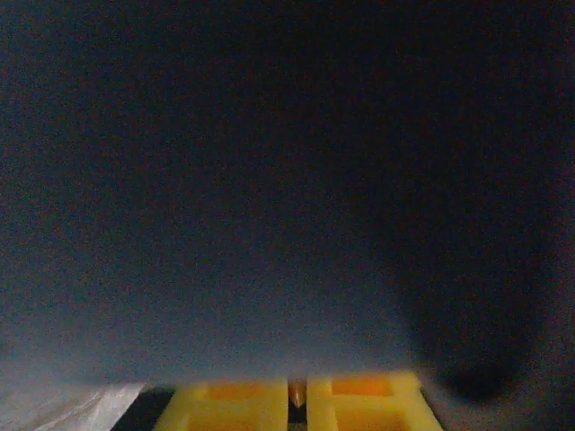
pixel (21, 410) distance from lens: 89 millimetres.
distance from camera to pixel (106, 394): 121 millimetres.
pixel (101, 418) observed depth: 120 millimetres.
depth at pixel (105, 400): 122 millimetres.
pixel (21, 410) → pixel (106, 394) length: 35 millimetres.
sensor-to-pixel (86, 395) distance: 112 millimetres.
